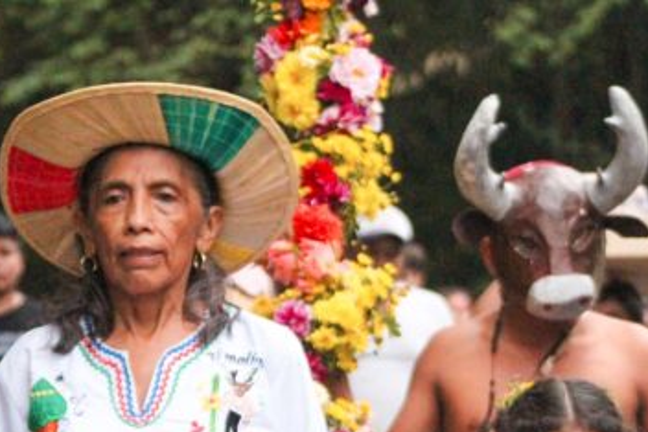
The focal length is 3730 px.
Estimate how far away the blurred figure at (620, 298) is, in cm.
1417.2
